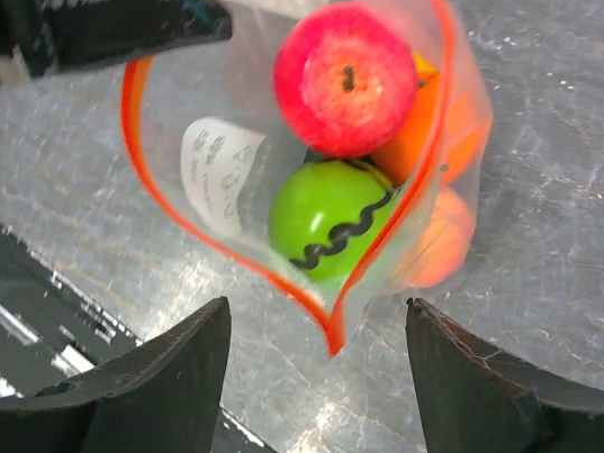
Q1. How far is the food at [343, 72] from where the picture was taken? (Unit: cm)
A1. 21.9

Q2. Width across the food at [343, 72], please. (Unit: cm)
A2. 7.4

